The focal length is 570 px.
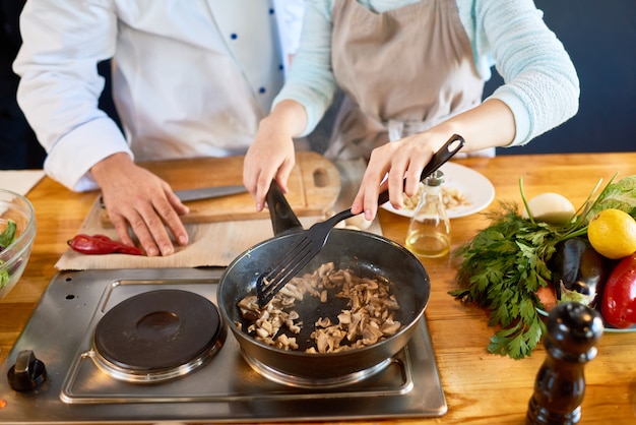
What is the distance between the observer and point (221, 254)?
3.67 feet

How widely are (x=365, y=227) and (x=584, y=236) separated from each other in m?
0.41

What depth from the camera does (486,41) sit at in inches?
48.3

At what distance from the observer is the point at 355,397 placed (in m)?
0.78

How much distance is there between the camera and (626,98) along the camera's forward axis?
2.23 meters

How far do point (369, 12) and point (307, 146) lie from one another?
0.44 m

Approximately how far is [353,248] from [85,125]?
2.31 feet

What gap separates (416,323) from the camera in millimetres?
764

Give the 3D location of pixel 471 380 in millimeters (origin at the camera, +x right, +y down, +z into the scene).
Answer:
(218, 238, 807)

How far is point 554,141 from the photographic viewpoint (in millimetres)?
2318

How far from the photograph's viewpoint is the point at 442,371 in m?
0.82

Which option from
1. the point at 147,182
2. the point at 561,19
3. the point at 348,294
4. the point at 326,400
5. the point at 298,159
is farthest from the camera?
the point at 561,19

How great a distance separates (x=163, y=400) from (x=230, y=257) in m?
0.37

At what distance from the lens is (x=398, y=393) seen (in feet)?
2.57

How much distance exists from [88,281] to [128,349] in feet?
0.85

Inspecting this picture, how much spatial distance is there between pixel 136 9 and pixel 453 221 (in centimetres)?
87

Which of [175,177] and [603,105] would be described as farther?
[603,105]

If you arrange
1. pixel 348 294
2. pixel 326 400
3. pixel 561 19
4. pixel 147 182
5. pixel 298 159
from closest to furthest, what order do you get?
1. pixel 326 400
2. pixel 348 294
3. pixel 147 182
4. pixel 298 159
5. pixel 561 19

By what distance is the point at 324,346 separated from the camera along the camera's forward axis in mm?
821

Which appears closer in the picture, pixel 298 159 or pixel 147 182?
pixel 147 182

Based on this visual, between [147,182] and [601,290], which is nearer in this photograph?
[601,290]

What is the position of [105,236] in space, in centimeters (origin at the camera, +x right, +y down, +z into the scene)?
(-43, 5, 116)

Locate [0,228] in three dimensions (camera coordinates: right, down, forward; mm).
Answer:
(-595, 30, 1068)
